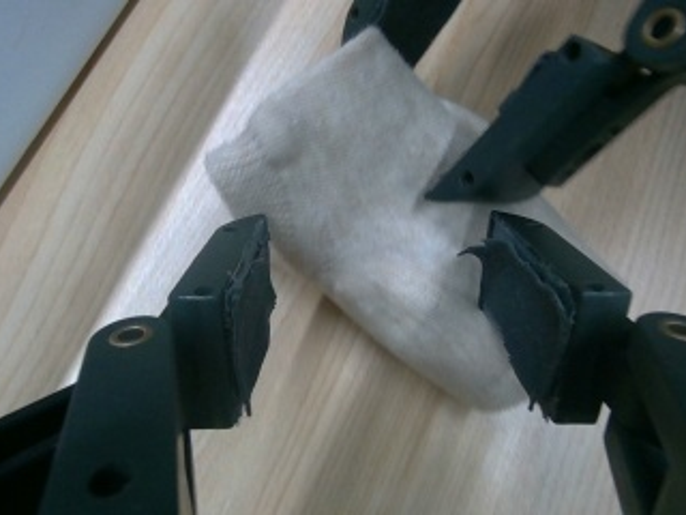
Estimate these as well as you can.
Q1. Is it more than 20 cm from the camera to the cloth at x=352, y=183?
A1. no

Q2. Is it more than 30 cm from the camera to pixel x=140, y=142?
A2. no

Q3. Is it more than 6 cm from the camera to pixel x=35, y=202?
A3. yes

